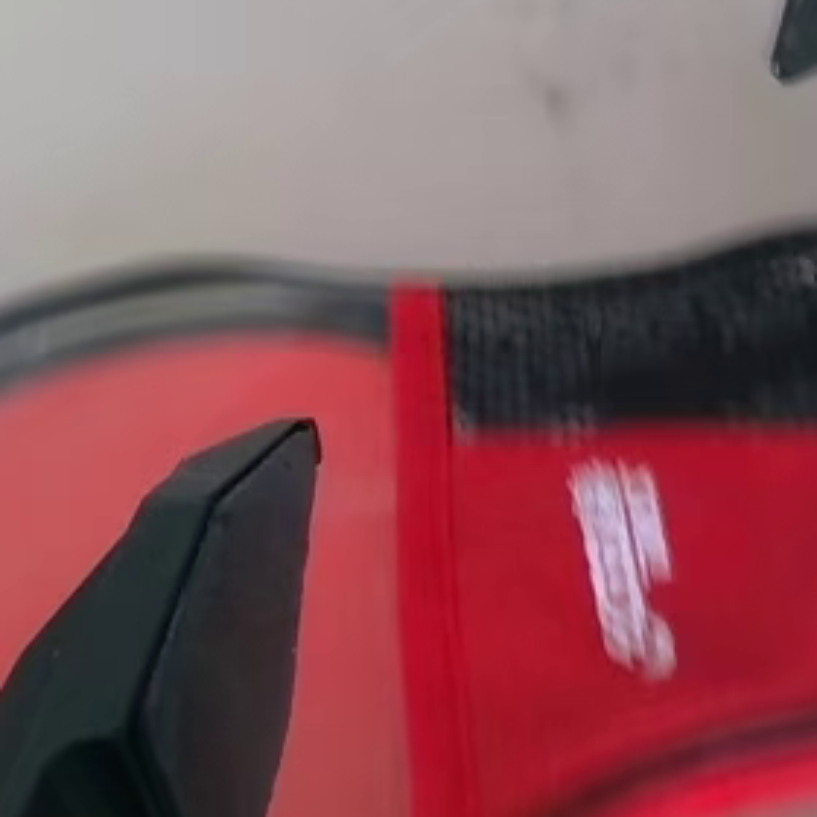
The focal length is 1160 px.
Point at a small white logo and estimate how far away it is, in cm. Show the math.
Position in the image: (614, 500)
Edges: (590, 577), (670, 561)
Span in pixels = sqrt((670 - 590)^2 + (577 - 561)^2) = 82 px
Physical span ≈ 1.5 cm
Depth = focal length * physical span / span in pixels = 1160 * 1.5 / 82 = 21.2 cm
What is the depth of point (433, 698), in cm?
20.3
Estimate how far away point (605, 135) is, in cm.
31.6
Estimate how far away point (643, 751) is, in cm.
19.4
